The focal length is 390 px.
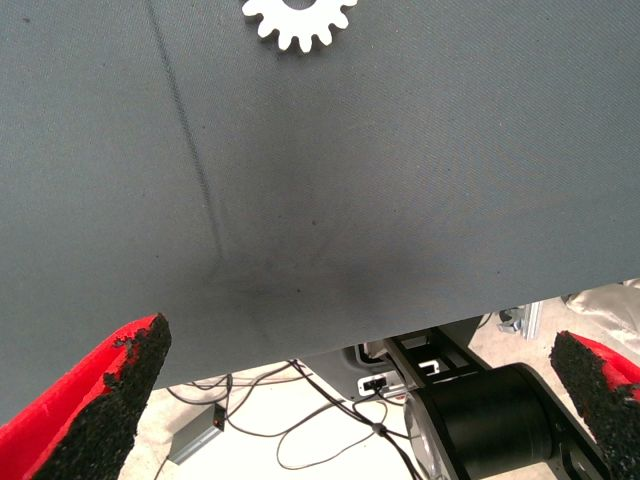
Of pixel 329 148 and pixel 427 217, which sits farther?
pixel 427 217

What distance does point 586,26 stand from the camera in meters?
0.170

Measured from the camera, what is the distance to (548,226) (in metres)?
0.209

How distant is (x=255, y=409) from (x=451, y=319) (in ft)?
4.013

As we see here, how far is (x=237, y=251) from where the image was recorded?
0.185 m

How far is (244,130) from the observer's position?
6.45 inches

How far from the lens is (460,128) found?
179mm

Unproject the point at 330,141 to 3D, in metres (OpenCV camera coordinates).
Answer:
(0.002, -0.045, 0.172)

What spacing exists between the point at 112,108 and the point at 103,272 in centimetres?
7.4

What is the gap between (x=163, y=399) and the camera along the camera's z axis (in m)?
1.237

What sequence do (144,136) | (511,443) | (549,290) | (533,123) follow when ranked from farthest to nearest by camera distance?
(511,443), (549,290), (533,123), (144,136)

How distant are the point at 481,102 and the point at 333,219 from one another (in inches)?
3.39

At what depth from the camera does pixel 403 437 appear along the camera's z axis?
62.2 cm

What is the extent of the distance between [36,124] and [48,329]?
9.7 cm

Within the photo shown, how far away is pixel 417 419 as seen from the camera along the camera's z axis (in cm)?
48.5

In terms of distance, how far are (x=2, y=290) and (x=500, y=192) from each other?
24.1 centimetres

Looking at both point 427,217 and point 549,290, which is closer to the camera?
point 427,217

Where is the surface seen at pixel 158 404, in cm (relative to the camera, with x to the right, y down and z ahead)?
(-54.1, 51.7, 124.0)

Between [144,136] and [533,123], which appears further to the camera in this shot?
[533,123]

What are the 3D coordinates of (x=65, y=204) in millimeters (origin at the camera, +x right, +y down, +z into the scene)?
(-111, -17, 164)

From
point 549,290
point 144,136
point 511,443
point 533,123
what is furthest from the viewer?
point 511,443

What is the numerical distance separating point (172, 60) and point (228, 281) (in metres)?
0.099

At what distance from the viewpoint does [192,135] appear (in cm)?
16.1
